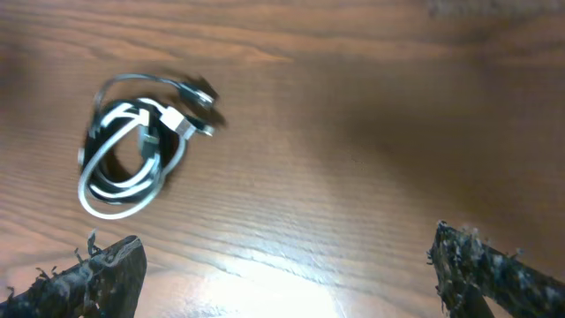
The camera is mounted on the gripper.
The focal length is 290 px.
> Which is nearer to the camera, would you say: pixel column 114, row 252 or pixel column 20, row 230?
pixel column 114, row 252
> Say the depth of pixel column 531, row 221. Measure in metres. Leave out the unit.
0.180
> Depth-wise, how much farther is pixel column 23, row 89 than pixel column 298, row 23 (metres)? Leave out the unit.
0.059
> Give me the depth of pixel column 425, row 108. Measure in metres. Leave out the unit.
0.204
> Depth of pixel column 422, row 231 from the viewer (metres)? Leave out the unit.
0.194
